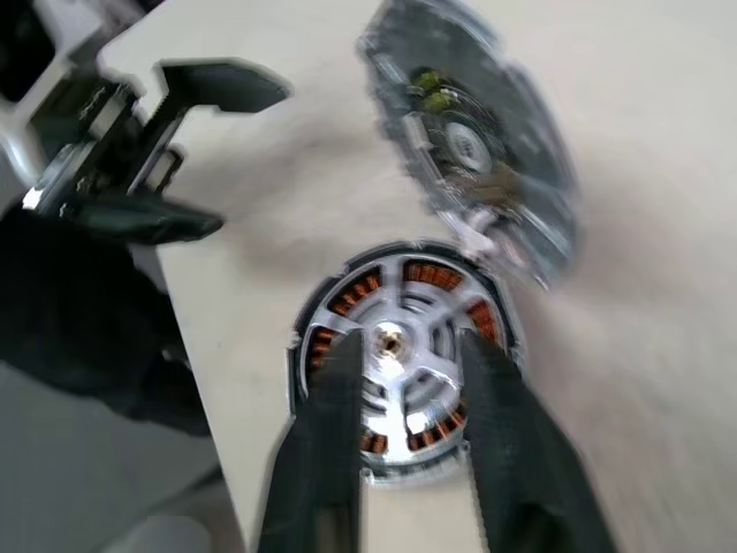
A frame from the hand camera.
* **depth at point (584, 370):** 15.6 centimetres.
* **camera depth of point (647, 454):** 13.8 centimetres.
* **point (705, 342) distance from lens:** 14.8 centimetres.
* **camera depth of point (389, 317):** 16.2 centimetres.
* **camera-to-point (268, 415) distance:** 19.6 centimetres.
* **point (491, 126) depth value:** 11.3 centimetres.
